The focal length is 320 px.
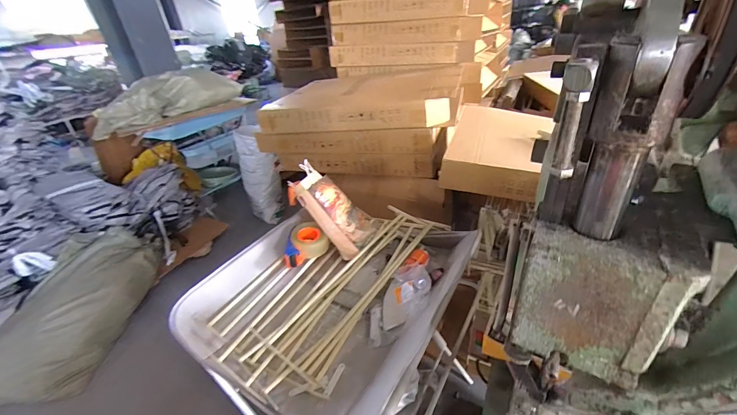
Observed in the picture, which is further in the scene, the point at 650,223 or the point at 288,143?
the point at 288,143

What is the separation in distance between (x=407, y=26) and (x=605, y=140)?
1946 mm

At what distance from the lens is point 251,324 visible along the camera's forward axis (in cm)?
93.5

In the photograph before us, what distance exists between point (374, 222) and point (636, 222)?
108.5 centimetres

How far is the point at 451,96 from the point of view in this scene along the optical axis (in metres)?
1.288

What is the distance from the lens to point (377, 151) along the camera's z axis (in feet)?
4.781

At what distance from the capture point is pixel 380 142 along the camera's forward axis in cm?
141.8

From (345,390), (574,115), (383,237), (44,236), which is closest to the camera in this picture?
(574,115)

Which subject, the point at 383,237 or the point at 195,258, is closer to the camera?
the point at 383,237

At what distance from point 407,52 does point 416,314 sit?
1.625m

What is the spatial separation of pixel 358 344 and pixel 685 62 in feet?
2.833

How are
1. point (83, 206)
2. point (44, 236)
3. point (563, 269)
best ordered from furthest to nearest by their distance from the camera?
point (83, 206) > point (44, 236) > point (563, 269)

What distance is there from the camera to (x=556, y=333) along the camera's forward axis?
273mm

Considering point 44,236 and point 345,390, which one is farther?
point 44,236

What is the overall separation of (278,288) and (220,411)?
124.8 cm

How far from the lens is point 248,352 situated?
34.00 inches

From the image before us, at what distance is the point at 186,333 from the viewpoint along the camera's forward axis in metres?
0.858

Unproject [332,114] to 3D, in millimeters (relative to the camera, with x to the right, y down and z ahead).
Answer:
(-156, -400, 1399)

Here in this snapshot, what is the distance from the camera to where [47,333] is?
66.56 inches

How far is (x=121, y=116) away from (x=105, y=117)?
0.091 meters

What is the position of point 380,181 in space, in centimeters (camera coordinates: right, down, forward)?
(6.0, -12.3, 156.0)

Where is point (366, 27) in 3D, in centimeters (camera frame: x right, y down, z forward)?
(-1.5, -110.4, 198.9)

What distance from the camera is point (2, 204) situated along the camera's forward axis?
176.4 centimetres
